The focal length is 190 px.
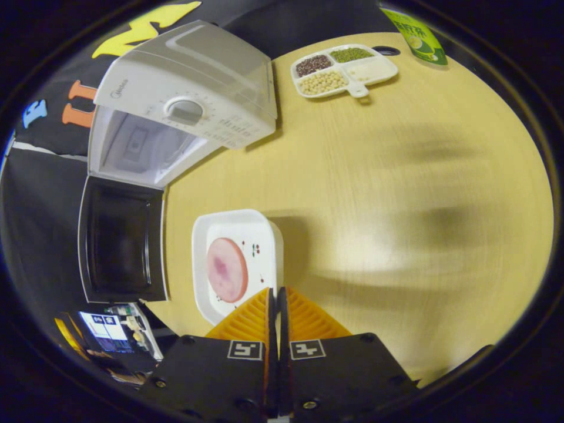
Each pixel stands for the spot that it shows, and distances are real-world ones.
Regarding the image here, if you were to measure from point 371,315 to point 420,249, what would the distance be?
0.277ft

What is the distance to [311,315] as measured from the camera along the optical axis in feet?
0.331

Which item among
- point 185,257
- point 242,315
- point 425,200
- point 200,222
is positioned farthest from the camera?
point 185,257

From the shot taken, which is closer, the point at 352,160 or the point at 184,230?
the point at 352,160

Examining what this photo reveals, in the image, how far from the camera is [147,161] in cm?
40.3

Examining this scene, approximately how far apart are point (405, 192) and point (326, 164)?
0.299ft

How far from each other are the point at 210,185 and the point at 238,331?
0.971 ft

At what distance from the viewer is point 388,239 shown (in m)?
0.150

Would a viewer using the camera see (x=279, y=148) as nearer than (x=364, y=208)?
No

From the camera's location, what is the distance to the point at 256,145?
0.876 ft

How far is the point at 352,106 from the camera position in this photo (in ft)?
0.599

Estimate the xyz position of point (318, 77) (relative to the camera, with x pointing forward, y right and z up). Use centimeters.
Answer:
(20.6, 5.8, 22.3)

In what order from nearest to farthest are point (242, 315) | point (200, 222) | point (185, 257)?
point (242, 315) < point (200, 222) < point (185, 257)

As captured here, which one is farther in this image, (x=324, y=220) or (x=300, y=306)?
(x=324, y=220)

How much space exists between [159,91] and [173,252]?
1.326 ft

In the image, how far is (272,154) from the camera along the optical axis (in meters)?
0.245

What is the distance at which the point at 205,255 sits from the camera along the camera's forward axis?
0.230 meters

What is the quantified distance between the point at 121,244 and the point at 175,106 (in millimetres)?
421

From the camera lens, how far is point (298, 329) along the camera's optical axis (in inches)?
3.34

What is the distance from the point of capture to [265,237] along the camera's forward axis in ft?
0.582

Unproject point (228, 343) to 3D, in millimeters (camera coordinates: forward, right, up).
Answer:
(61, -23, -67)

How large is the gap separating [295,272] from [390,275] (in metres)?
0.105

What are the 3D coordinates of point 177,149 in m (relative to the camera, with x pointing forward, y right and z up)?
(0.342, -0.224, 0.155)
